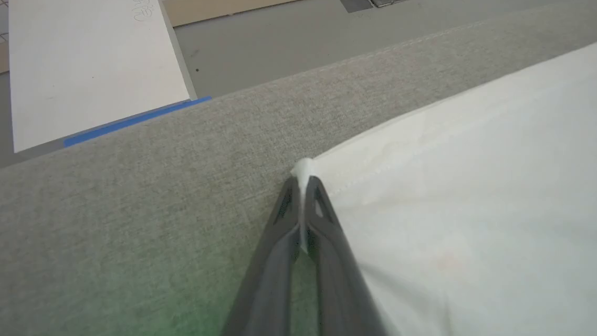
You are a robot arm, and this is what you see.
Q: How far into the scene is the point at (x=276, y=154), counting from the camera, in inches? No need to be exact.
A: It's about 4 in away.
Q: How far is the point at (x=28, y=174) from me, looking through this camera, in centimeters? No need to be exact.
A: 10 cm or so.
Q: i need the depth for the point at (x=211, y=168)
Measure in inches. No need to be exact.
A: Around 4 in.
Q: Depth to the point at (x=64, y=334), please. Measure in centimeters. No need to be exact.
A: Maybe 8 cm.
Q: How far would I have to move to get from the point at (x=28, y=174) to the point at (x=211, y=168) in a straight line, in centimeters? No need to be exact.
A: About 7 cm.
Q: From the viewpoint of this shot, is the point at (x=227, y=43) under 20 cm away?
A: no
